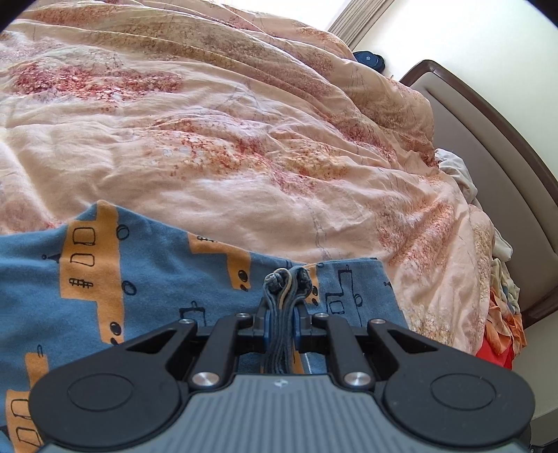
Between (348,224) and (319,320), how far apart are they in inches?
7.56

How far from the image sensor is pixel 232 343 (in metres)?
0.079

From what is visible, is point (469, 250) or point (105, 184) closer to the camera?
point (105, 184)

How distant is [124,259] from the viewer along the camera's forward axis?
143mm

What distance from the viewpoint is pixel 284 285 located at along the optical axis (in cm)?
13.6

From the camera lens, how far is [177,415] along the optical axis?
47 millimetres

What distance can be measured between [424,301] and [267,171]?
0.262m

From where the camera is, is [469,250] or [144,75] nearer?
[144,75]

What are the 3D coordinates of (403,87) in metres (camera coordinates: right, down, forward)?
(0.427, -0.543, 0.722)

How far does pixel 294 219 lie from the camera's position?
23.5 cm

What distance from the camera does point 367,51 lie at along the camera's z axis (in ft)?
5.890

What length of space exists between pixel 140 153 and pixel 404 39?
8.161 ft

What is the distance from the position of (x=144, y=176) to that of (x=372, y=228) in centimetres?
24.8

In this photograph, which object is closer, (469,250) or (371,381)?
(371,381)

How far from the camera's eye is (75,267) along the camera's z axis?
0.121m

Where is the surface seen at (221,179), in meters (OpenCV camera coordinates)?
(-0.053, -0.054, 0.221)

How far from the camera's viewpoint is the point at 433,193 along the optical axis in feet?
1.591
